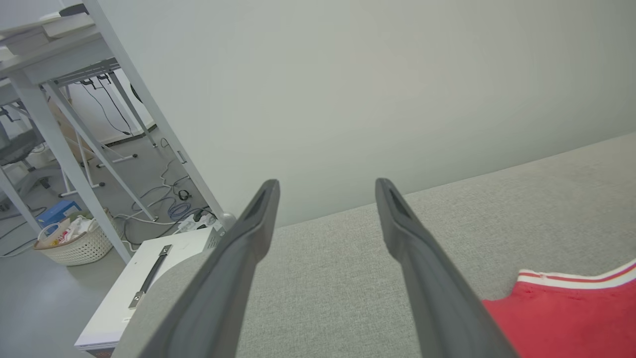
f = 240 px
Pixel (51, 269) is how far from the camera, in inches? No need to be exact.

44

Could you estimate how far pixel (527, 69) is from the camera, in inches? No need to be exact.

19

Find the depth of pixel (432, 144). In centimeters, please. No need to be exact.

57

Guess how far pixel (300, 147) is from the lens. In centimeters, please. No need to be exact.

57

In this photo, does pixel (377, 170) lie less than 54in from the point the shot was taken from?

yes

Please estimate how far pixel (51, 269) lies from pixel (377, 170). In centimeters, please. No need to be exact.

162

